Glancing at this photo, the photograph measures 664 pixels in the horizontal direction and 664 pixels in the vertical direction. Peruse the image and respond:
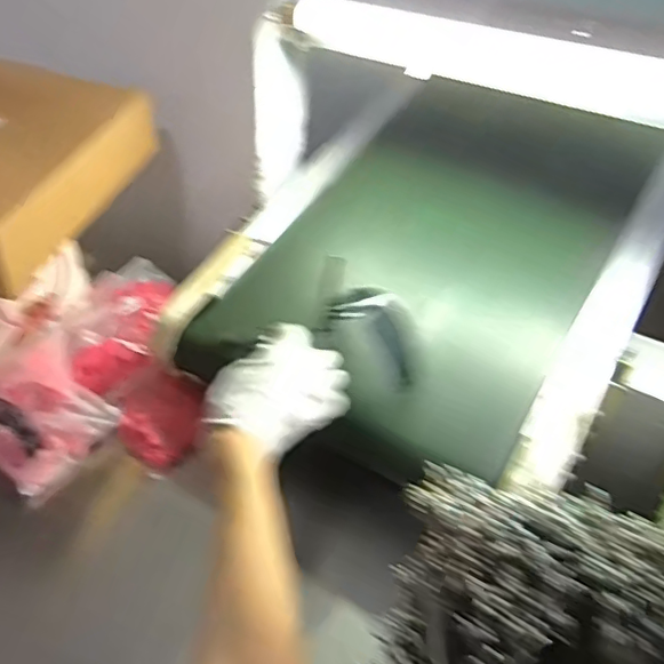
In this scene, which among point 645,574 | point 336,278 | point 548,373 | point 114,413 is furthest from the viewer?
point 114,413

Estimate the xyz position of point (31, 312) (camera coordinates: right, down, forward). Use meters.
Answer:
(-0.390, -0.025, 0.825)

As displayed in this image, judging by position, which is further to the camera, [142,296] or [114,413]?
[142,296]

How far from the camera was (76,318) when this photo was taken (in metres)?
0.880

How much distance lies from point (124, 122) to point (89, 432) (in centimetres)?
37.7

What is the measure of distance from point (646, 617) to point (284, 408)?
12.19 inches

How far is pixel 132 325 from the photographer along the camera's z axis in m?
0.872

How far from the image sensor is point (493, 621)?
0.331 meters

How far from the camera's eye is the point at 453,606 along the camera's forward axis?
0.344 meters

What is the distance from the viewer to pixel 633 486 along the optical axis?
947 millimetres

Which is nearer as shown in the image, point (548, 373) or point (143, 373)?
point (548, 373)

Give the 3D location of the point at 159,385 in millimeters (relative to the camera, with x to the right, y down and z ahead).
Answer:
(-221, 69, 822)

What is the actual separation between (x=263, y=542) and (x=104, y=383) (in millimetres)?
482

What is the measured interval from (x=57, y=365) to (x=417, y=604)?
58.4 centimetres

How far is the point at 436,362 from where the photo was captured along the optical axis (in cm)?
74.8

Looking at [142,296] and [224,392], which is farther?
[142,296]

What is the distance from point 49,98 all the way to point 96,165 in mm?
154

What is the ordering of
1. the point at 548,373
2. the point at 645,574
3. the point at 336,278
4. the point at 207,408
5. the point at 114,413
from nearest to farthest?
the point at 645,574, the point at 207,408, the point at 336,278, the point at 548,373, the point at 114,413

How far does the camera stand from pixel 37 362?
2.560 feet

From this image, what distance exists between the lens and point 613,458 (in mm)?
997

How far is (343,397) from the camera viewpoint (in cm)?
61.4

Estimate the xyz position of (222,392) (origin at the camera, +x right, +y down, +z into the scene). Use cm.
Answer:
(-9.4, 5.2, 55.5)
